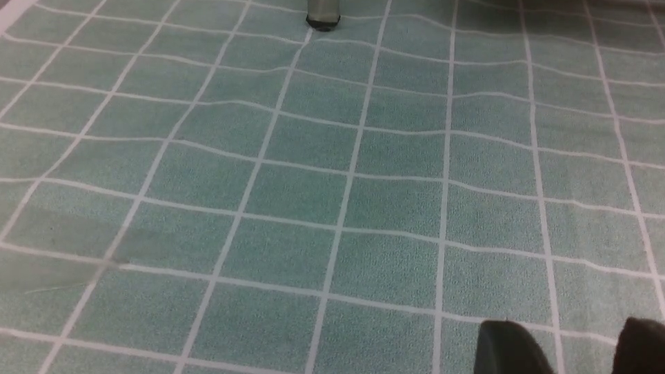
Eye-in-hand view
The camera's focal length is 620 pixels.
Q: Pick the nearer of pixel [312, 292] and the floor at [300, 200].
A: Looks like pixel [312, 292].
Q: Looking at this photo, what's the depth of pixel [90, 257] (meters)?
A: It's roughly 0.312 meters from the lens.
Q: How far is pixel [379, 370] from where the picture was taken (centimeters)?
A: That's 26.3 centimeters.
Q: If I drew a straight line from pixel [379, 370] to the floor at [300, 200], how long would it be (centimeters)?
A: 11.7 centimeters
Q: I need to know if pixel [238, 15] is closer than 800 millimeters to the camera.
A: yes
